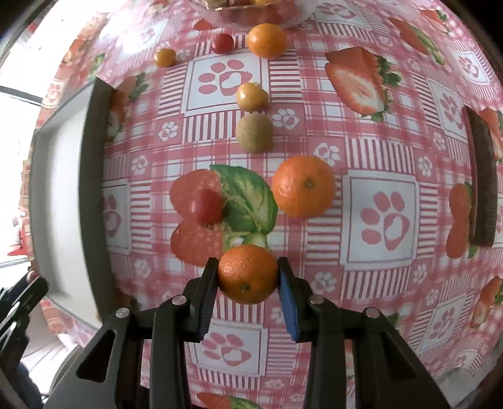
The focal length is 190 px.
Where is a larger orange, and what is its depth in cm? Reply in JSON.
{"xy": [303, 186], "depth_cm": 10.3}
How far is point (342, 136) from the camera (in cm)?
12.7
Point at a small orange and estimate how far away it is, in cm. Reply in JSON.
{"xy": [247, 273], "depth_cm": 10.2}
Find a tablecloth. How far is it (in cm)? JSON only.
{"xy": [384, 151], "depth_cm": 12.0}
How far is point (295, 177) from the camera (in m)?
0.104
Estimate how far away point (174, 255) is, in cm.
15.6
